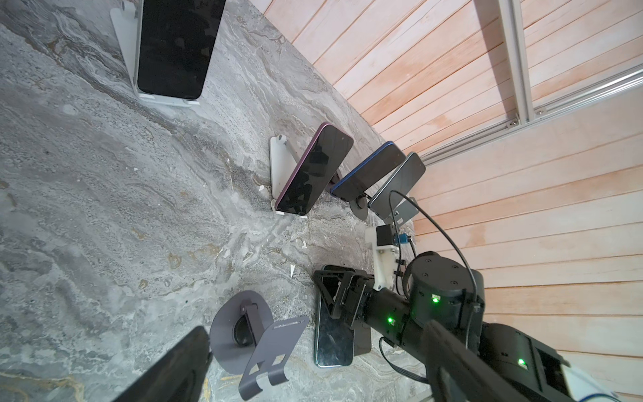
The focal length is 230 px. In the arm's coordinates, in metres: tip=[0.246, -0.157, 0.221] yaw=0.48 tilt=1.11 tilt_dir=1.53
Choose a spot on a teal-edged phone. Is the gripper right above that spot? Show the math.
Teal-edged phone: pixel (333, 344)
Spot straight below the gripper: (165, 328)
Offset right in the picture ≈ 0.251 m
Offset up in the picture ≈ -0.030 m
Picture right, in the arm's axes = (cos(yaw), sin(yaw)) = (cos(0.48), sin(0.48)) = (0.887, 0.462)
Picture up, in the arm's axes = (-sin(yaw), cos(yaw)) = (-0.462, 0.887)
Move = offset right × picture right + offset up × picture up = 0.251 × (0.887, 0.462) + (-0.030) × (-0.462, 0.887) = (0.236, 0.089) m
Goal = tip + move = (0.246, -0.157) + (0.236, 0.089) = (0.482, -0.068) m
Distance to move = √(0.236² + 0.089²) = 0.252 m
Lined up (within 0.02 m)? 0.252 ≥ 0.02, so no
